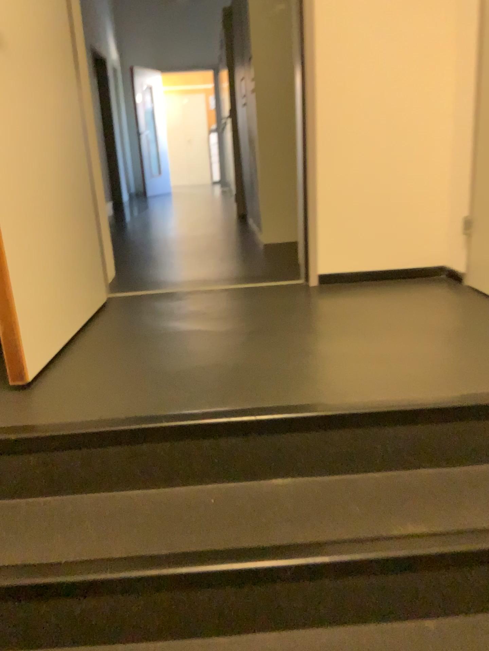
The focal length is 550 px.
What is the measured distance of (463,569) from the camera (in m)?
1.05

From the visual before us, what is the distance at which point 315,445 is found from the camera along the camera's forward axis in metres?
1.27

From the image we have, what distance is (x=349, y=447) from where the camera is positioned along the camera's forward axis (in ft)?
4.18

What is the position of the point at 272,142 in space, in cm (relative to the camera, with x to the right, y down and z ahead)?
(20, -120, 372)

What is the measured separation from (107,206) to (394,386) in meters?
1.93

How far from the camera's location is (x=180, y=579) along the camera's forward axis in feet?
3.53

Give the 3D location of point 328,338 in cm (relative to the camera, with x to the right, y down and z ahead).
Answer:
(27, 6, 173)

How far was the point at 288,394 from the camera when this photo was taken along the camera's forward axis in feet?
4.44

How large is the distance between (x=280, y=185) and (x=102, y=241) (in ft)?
5.75

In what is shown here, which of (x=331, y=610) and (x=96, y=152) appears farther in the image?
(x=96, y=152)

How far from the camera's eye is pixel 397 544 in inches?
42.0

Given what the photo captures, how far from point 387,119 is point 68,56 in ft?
4.13

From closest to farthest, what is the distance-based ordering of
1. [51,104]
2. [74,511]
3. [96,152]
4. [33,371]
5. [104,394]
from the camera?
[74,511]
[104,394]
[33,371]
[51,104]
[96,152]

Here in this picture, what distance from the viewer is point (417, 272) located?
8.14 feet

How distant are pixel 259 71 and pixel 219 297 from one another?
186cm

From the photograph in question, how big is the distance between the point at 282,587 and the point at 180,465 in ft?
1.17

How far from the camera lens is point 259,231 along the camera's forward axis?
395 centimetres

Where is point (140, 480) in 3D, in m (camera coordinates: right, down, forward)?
(-0.24, 0.38, 1.28)

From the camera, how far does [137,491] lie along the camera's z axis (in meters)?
1.28

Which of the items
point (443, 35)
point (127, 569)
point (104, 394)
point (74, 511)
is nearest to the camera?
point (127, 569)

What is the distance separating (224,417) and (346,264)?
1.33m

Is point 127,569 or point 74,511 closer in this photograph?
point 127,569

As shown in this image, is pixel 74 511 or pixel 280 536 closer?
pixel 280 536
